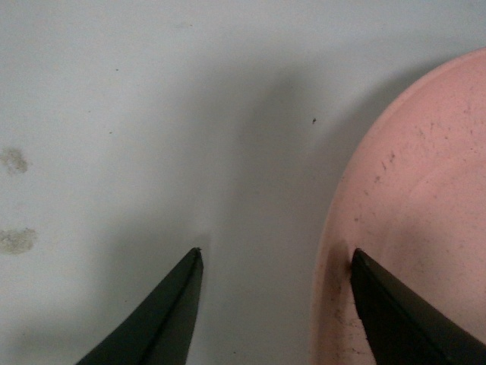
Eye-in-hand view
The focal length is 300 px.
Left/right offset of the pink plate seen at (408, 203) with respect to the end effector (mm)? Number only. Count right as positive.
54
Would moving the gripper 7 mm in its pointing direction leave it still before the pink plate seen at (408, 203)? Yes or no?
yes
